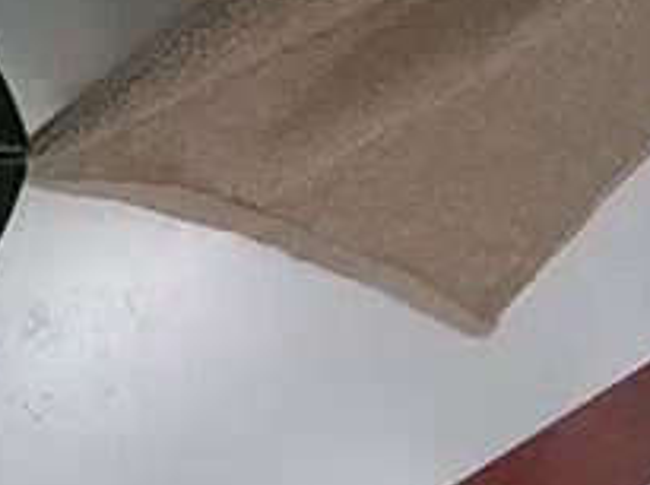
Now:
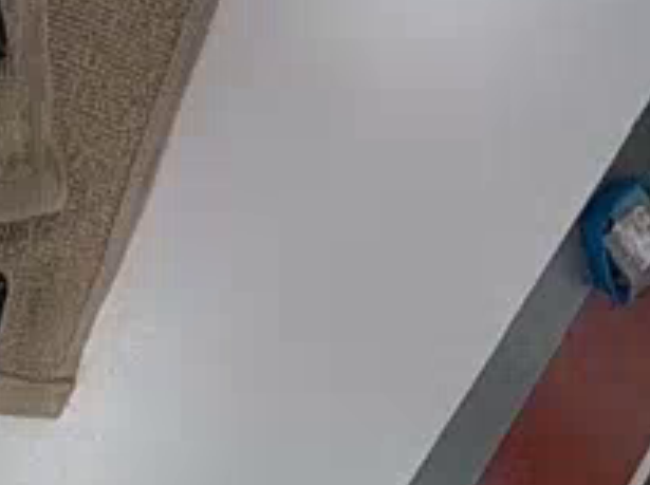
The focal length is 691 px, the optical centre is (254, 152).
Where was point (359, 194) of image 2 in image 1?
out of view
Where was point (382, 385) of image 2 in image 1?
[624, 323]
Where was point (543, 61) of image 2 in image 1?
out of view
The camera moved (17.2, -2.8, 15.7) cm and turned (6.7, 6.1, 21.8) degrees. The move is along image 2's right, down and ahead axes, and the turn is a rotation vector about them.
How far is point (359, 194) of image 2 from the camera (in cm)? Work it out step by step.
In image 1: out of view, so can't triangulate
Depth ≈ 27.5 cm
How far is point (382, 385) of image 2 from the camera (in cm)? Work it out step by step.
In image 1: (624, 323)
Lens distortion: small
Corrected for the turn = (624, 323) rotated by (-6.7, -6.1, -21.8) degrees = (593, 264)
Parallax in x = 593 - 382 = 211 px
Pixels from centre = 593 - 254 = 339 px
Depth = (focal length * move right - pixels from centre * move ahead) / parallax = (691 * 17.2 - 339 * 15.7) / 211 = (11885.2 - 5322.3) / 211 = 6562.9 / 211 = 31.1 cm
